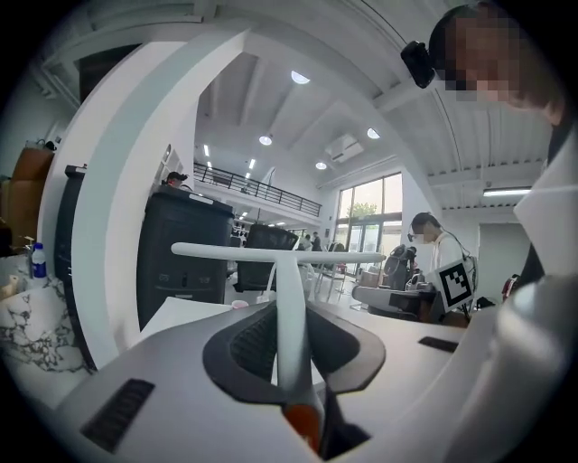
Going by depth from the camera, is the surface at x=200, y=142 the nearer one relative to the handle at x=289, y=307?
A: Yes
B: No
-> B: No
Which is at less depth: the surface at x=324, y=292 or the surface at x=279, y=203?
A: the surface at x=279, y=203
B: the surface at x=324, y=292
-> B: the surface at x=324, y=292
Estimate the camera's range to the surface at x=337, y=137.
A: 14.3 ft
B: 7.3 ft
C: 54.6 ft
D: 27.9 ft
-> A: 14.3 ft
